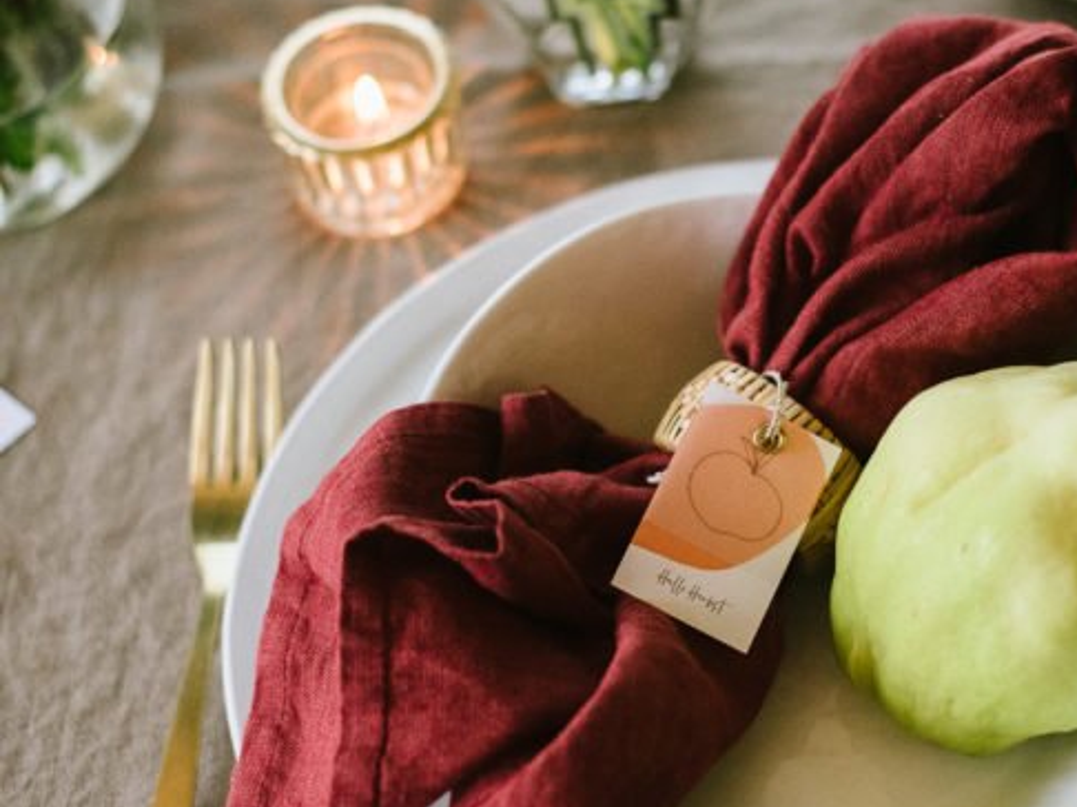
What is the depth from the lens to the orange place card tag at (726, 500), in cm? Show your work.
Opposite edges: (782, 389), (668, 618)
Physical size parallel to the image plane: about 7.2 cm
Size in pixels = sqrt((782 - 668)^2 + (618 - 389)^2) = 256 px
Focal length: about 1880 px
Depth = focal length * physical size / size in pixels = 1880 * 7.2 / 256 = 52.9 cm
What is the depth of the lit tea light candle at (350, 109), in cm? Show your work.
Opposite edges: (362, 5), (362, 240)
Physical size parallel to the image plane: about 9.0 cm
Size in pixels = 240 - 5 = 235 px
Depth = focal length * physical size / size in pixels = 1880 * 9.0 / 235 = 72.0 cm
